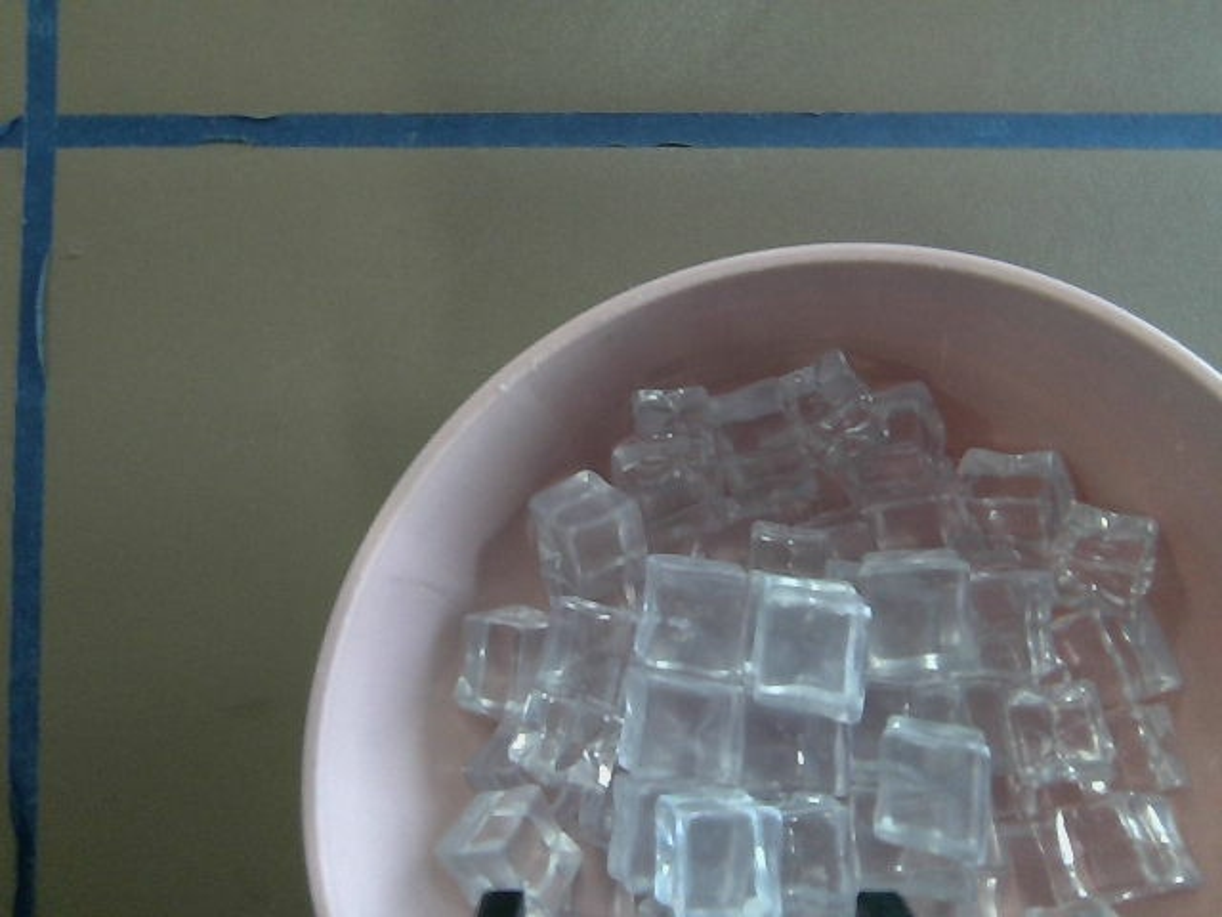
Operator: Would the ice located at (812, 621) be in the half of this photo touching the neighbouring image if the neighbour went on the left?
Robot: No
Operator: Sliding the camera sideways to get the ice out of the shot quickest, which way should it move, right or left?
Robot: Left
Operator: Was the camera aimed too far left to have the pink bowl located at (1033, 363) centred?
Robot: Yes
